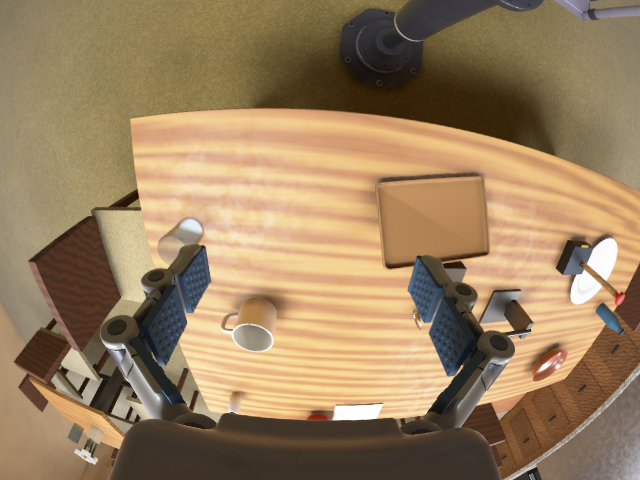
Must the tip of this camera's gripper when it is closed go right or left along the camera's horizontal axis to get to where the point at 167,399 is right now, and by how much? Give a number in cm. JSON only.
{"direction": "left", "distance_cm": 3.7}

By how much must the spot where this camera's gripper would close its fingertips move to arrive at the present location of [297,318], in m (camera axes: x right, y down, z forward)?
(-0.052, 0.184, 0.543)

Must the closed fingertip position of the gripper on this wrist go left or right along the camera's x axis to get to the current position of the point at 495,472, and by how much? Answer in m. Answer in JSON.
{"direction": "right", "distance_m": 0.038}

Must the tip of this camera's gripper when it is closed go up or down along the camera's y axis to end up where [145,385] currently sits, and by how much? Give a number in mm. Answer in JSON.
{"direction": "down", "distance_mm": 28}

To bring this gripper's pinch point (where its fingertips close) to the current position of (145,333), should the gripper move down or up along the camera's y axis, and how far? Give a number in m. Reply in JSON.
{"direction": "down", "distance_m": 0.018}

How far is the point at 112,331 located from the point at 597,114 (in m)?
2.267

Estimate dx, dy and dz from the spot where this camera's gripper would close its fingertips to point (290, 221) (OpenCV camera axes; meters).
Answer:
(-0.055, -0.052, 0.419)

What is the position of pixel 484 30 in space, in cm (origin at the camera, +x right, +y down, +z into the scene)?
(79.3, -101.0, 90.0)

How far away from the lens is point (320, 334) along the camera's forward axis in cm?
71.0

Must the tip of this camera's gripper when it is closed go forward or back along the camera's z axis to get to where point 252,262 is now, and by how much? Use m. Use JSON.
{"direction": "forward", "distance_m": 0.463}

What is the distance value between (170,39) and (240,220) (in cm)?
109.6

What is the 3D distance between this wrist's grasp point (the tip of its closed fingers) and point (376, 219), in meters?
0.440

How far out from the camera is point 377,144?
1.602 feet

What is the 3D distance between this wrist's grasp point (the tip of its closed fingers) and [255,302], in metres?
0.528

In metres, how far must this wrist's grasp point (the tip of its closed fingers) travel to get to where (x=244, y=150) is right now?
0.418

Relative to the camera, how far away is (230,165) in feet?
1.646

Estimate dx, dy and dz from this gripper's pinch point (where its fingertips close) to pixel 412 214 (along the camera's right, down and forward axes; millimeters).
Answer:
(186, -64, 382)

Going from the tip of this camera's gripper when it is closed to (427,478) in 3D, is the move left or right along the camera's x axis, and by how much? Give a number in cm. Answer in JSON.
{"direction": "right", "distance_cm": 2.3}

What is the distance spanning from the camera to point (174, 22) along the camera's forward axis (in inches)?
34.58

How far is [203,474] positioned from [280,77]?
4.146 ft
